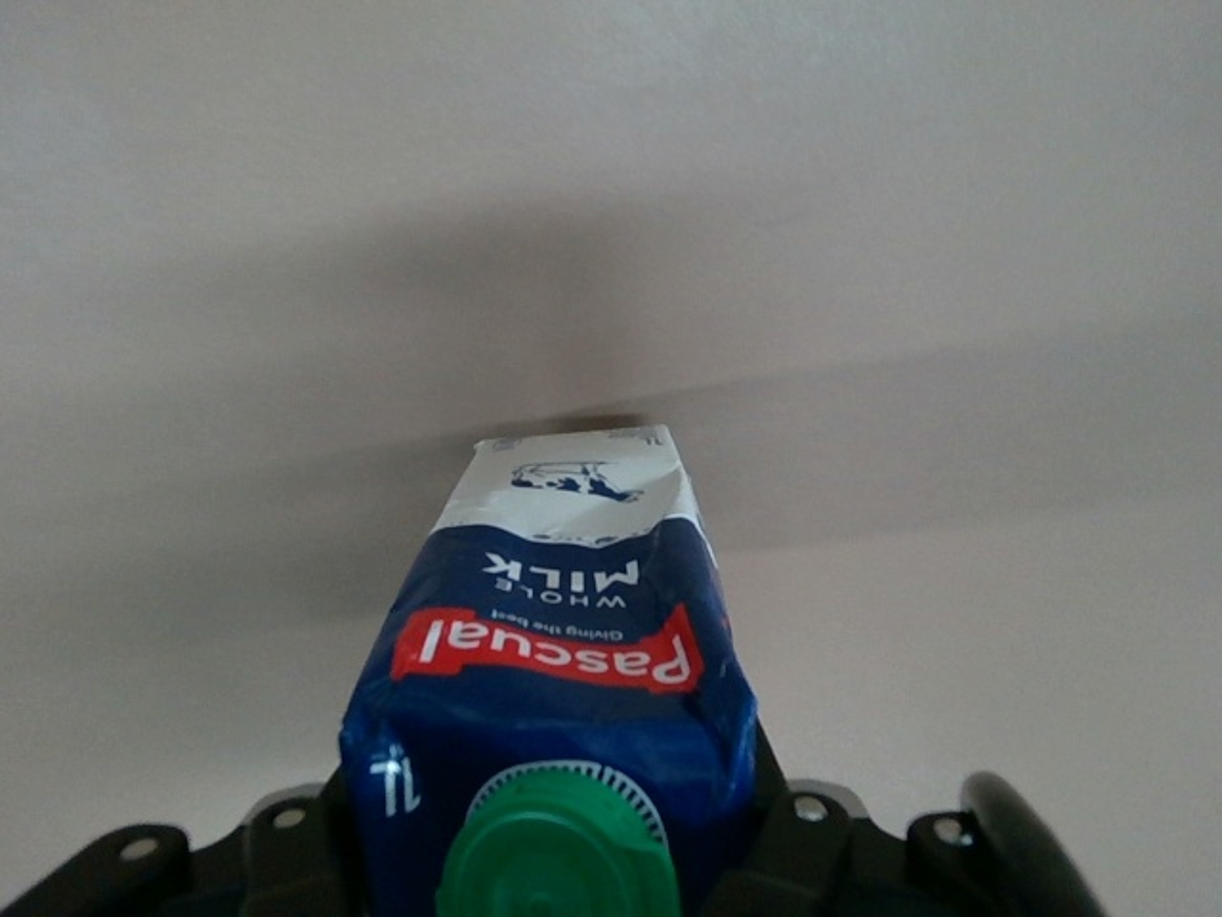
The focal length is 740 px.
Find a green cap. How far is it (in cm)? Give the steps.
Location: (554, 845)
Edge pixels: (455, 843), (661, 843)
Apparent size = 661 - 455 = 206 px
True size: about 2.8 cm
Distance = focal length * true size / apparent size = 740 * 2.8 / 206 = 10.1 cm
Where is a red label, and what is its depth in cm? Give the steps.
Location: (440, 640)
Edge pixels: (396, 648), (697, 648)
Apparent size = 697 - 396 = 301 px
True size: about 5.4 cm
Distance = focal length * true size / apparent size = 740 * 5.4 / 301 = 13.3 cm
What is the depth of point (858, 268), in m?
0.286
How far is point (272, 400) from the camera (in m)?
0.311
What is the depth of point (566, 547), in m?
0.173
